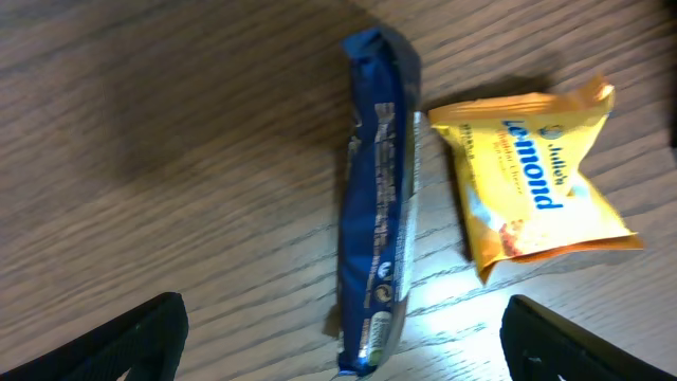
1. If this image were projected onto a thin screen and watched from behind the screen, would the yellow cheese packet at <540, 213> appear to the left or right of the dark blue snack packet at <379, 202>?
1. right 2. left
2.
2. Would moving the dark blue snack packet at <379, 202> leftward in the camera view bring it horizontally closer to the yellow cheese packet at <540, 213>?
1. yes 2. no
2.
